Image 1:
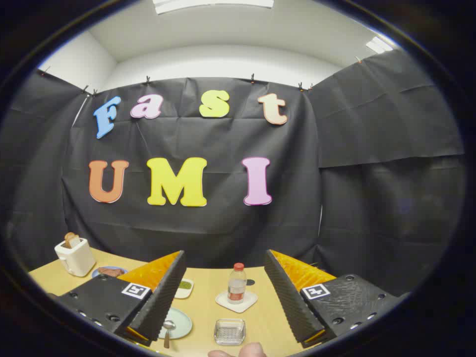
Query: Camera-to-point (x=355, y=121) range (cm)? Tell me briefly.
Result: Close to 66.1cm.
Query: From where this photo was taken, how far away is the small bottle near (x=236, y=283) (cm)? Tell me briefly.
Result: Close to 37.5cm.
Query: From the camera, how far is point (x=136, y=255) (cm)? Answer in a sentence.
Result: The camera is 70.1cm from point (x=136, y=255).
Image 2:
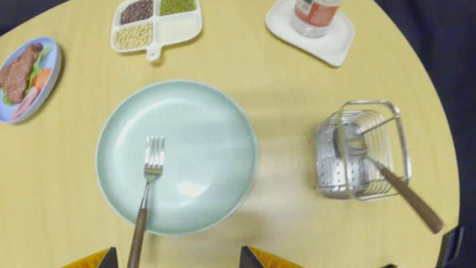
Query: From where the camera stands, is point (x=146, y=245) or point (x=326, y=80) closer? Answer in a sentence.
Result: I'd say point (x=146, y=245).
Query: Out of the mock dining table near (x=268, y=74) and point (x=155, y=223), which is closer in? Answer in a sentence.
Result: Point (x=155, y=223) is closer to the camera.
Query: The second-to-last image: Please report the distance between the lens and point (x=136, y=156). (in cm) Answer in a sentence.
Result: The depth is 79.8cm.
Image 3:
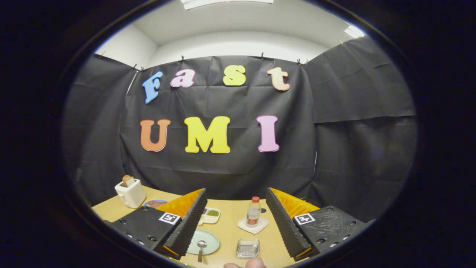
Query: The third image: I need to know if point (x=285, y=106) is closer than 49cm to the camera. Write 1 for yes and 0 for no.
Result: 0
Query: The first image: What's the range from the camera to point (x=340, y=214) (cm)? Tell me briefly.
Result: About 77.4cm from the camera.
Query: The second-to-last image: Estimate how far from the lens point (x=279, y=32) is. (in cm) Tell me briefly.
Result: Estimated at 35.0cm.
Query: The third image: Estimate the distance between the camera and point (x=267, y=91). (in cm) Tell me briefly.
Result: Close to 90.8cm.
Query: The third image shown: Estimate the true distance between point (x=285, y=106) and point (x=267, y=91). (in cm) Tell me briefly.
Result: roughly 20.0cm
